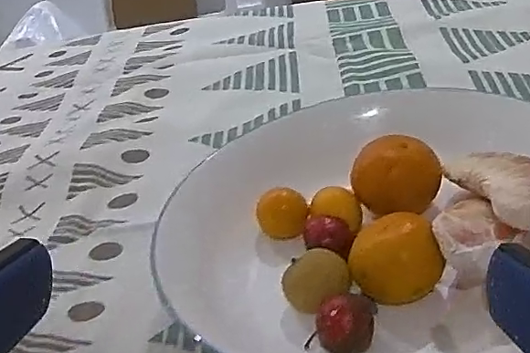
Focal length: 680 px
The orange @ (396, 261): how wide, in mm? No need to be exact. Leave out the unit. 36
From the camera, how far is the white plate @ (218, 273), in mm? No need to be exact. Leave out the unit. 289
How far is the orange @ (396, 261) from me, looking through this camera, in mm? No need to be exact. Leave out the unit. 255
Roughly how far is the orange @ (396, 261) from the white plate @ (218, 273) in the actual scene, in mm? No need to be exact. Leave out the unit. 80
